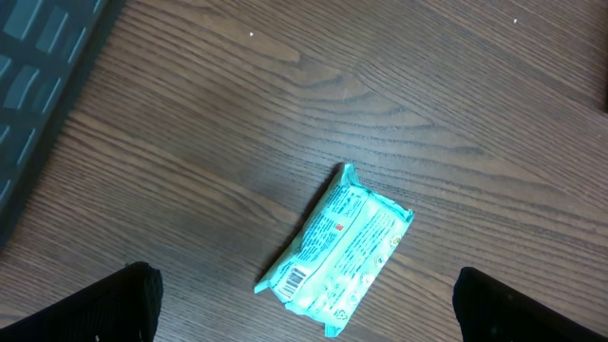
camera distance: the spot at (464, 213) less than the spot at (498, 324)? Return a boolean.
false

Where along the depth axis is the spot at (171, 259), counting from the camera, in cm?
25.4 cm

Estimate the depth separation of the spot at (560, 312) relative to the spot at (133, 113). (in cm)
4.9 cm

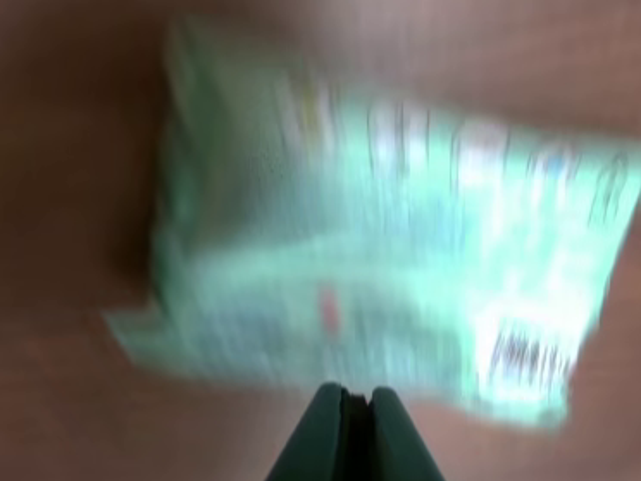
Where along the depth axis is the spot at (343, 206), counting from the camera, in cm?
13.3 cm

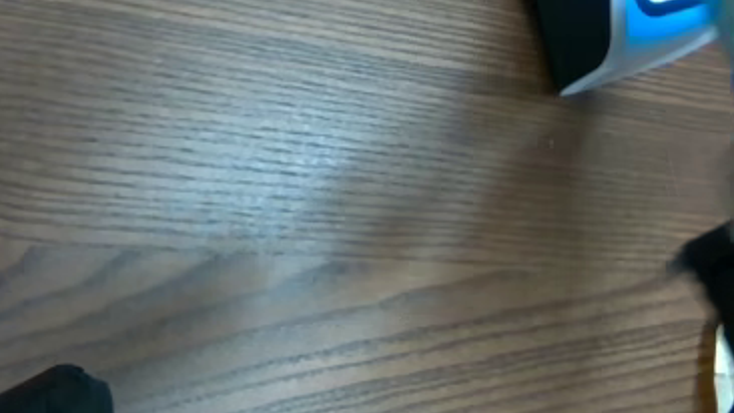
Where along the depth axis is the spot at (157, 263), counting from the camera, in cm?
25.9 cm

